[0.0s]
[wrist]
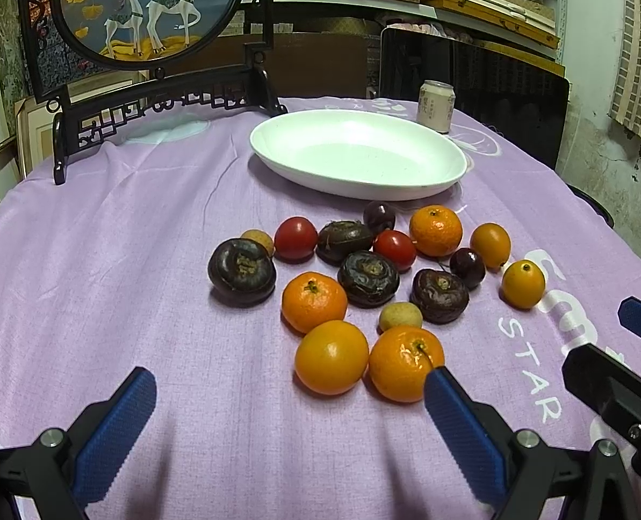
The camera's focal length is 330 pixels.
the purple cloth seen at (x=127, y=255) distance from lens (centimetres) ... 24
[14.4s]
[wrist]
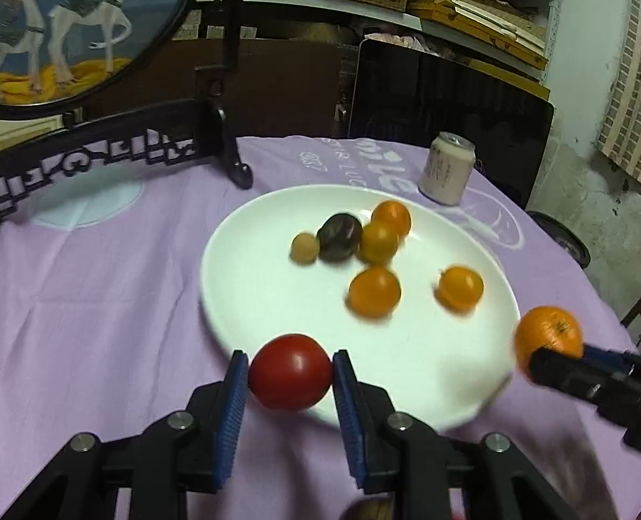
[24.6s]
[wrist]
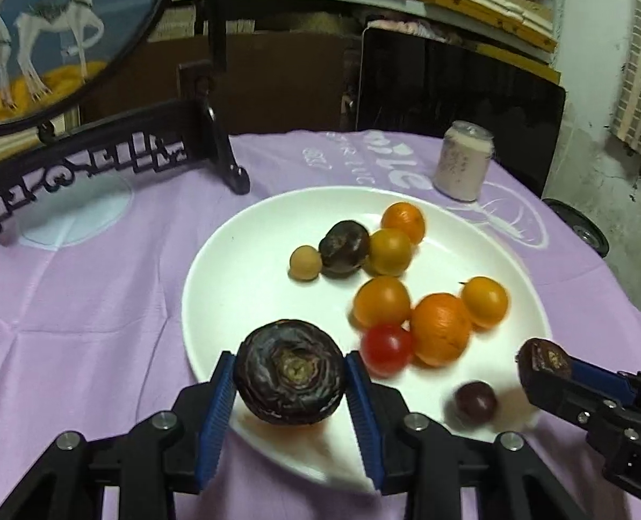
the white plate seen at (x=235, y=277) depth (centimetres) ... 23
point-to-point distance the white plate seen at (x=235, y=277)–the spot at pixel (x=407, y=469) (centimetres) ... 19
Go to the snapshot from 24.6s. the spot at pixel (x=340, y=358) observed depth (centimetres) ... 12
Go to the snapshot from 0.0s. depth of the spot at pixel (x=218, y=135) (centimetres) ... 46
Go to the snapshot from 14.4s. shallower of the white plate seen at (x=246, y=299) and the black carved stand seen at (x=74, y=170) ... white plate
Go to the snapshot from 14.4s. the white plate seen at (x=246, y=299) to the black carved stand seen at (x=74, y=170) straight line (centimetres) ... 26
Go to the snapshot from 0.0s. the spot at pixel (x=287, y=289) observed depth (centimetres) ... 19
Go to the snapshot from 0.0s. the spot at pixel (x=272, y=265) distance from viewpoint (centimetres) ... 22
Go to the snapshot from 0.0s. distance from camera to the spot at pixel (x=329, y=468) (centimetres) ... 13
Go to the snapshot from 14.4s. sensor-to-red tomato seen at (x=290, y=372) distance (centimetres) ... 11
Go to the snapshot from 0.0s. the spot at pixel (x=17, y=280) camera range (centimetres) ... 20
